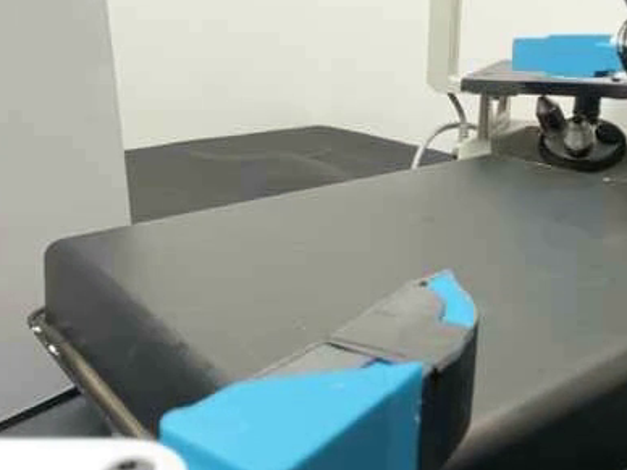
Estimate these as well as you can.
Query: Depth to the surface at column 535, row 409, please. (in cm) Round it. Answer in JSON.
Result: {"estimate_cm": 23}
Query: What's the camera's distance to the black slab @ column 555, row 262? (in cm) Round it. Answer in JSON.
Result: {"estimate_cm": 35}
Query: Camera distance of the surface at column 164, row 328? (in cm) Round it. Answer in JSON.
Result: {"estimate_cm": 30}
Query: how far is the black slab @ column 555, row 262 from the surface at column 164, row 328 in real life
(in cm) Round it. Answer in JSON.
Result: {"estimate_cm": 19}
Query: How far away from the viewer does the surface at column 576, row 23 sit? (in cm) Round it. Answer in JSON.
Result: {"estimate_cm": 103}
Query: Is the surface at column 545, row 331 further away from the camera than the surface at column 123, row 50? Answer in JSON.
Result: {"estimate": false}
